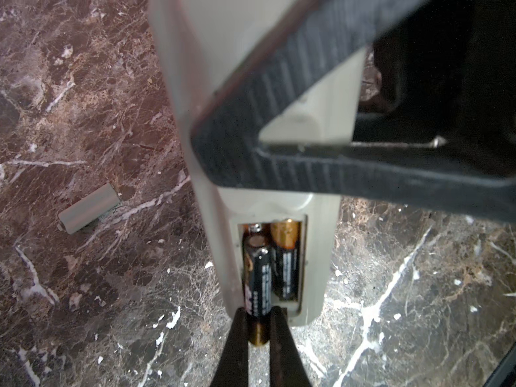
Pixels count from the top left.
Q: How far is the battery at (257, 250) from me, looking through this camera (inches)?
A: approximately 3.1 in
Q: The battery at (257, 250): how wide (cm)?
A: approximately 1.0 cm
